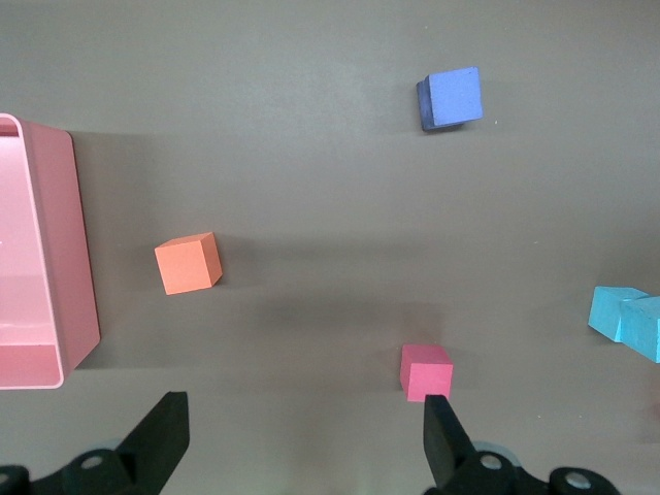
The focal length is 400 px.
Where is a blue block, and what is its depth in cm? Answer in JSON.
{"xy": [448, 95], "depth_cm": 46.4}
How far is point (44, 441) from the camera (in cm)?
62.0
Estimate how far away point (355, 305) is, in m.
0.583
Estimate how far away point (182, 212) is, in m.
0.546
